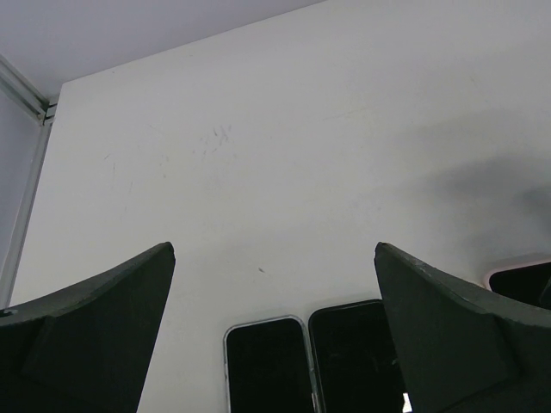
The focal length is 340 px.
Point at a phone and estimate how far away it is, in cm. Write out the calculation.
Location: (269, 366)
Edges: (225, 368), (309, 363)
Size in pixels = √((309 − 225)² + (368 − 363)²) = 84 px
Physical size ≈ 7.3 cm
Depth = focal length × physical size ÷ size in pixels = 340 × 7.3 ÷ 84 = 29.5 cm
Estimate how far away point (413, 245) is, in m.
0.317
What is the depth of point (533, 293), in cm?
26.9
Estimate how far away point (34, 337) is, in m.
0.064
